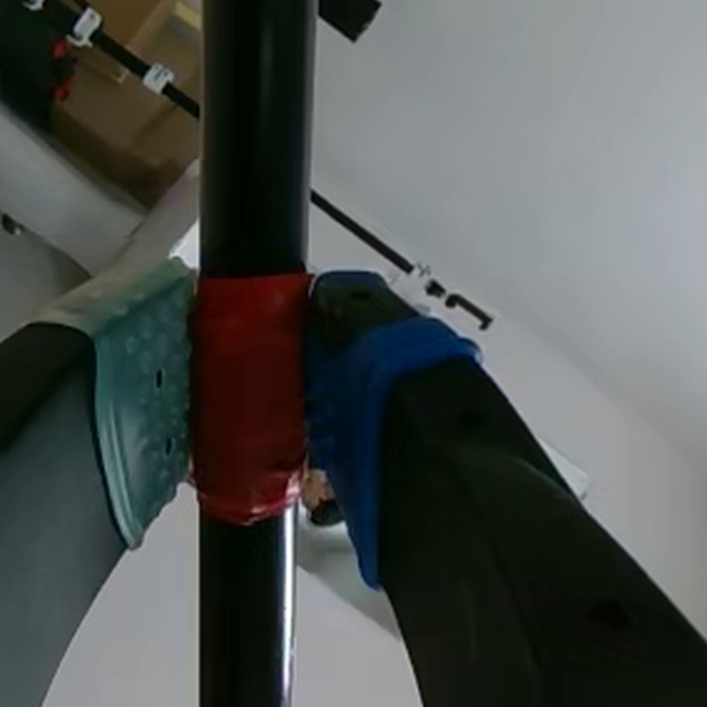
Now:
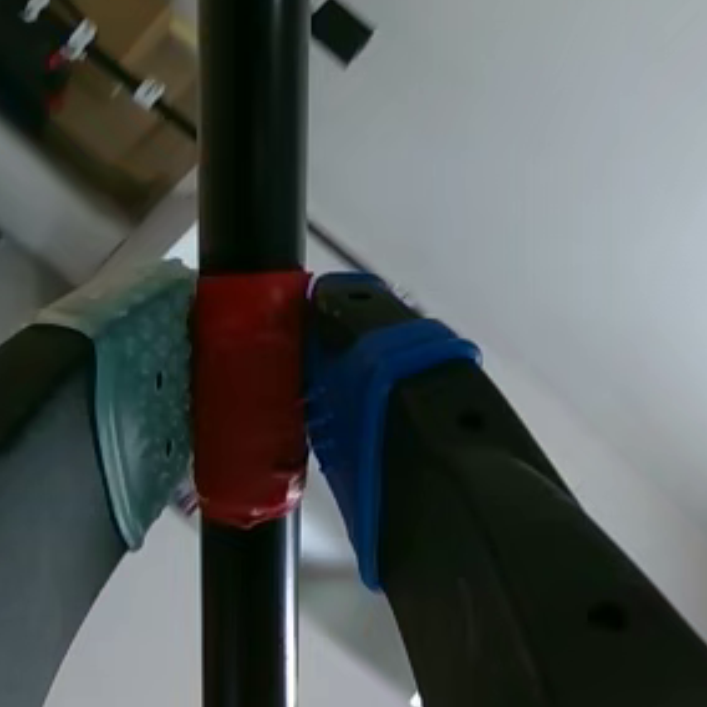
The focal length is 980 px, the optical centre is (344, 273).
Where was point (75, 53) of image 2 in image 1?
[81, 41]
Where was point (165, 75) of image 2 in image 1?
[171, 61]
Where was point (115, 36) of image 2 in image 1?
[120, 22]
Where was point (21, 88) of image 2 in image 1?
[26, 77]
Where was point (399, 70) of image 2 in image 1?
[406, 45]
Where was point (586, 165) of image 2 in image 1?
[600, 131]
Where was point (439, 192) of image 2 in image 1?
[451, 165]
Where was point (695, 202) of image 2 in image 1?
out of view
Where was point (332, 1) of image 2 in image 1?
out of view
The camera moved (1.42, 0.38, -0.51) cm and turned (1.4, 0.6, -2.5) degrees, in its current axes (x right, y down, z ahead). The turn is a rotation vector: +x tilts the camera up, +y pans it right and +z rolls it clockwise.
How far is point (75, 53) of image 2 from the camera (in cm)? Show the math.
In image 1: (81, 41)
Lens distortion: small
Corrected for the turn = (81, 41) rotated by (-1.4, -0.6, 2.5) degrees = (81, 54)
Disparity in x = 81 - 75 = 6 px, too small to triangulate
Depth by eye ≈ 169.6 cm
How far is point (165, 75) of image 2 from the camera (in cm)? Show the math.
In image 1: (171, 61)
Lens distortion: small
Corrected for the turn = (171, 61) rotated by (-1.4, -0.6, 2.5) degrees = (170, 78)
Disparity in x = 170 - 165 = 5 px, too small to triangulate
Depth by eye ≈ 234.3 cm
